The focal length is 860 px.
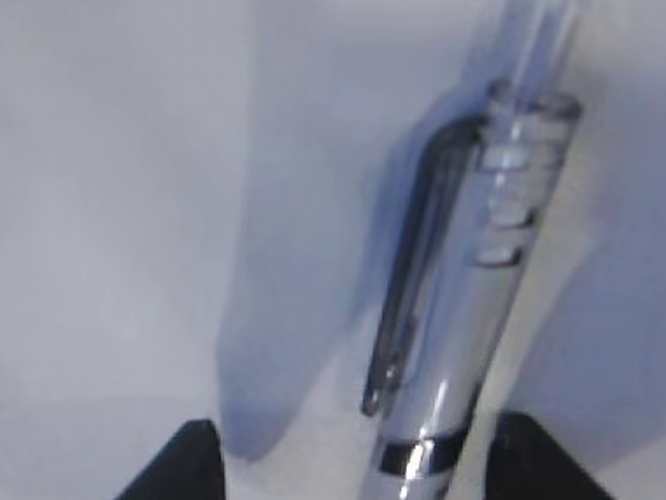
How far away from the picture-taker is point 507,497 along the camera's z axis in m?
0.103

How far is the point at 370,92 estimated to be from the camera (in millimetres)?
103

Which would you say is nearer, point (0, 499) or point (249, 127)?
point (249, 127)

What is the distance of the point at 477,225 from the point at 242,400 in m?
0.047

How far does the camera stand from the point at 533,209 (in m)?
0.097

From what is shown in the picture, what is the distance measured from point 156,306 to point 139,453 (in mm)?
27

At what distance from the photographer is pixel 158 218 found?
0.384 feet

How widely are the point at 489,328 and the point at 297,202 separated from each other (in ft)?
0.096

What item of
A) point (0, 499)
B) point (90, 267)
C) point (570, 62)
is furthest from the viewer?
point (0, 499)

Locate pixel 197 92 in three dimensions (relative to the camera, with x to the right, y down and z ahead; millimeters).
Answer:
(-17, -20, 108)

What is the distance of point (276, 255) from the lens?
0.378 ft

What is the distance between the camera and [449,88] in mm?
101

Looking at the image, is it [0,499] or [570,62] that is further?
[0,499]

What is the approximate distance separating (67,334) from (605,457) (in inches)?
3.10

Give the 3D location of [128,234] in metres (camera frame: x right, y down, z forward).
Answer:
(-0.028, -0.002, 0.119)

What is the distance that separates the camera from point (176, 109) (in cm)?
11.0

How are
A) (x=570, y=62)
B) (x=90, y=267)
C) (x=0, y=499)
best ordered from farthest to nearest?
1. (x=0, y=499)
2. (x=90, y=267)
3. (x=570, y=62)

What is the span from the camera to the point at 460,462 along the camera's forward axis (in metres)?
0.121

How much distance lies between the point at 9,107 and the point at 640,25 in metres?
0.079

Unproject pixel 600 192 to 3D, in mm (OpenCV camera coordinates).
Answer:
(32, -7, 102)

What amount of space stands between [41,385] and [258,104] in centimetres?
5.8

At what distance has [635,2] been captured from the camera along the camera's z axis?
0.305 ft
